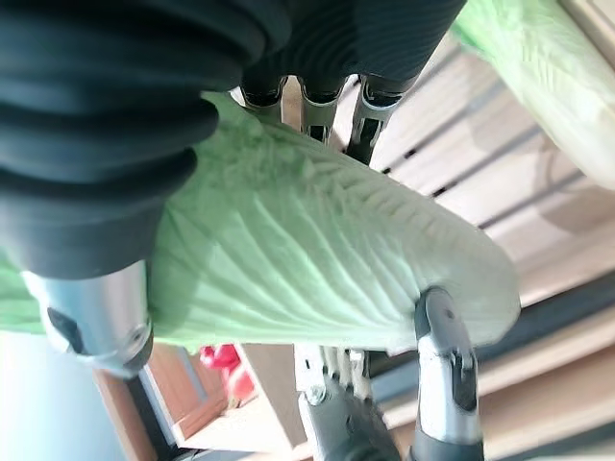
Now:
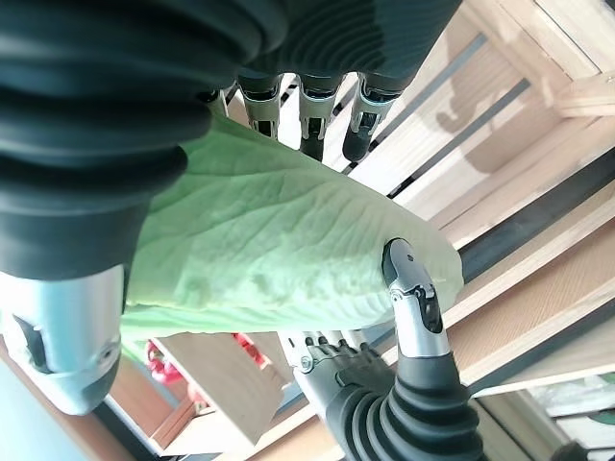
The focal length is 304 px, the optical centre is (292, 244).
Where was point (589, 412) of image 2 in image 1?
out of view
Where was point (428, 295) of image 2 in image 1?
moved
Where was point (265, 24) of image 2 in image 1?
on the gripper
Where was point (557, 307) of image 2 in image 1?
out of view
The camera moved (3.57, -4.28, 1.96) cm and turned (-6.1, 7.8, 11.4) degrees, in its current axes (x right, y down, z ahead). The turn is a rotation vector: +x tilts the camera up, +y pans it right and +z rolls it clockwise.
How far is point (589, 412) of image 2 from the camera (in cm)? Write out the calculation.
Same point in image 1: out of view, so can't triangulate
Estimated depth ~ 45.7 cm
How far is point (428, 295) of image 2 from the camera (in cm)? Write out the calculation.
Same point in image 1: it moved, so can't triangulate
Estimated depth ~ 13.8 cm
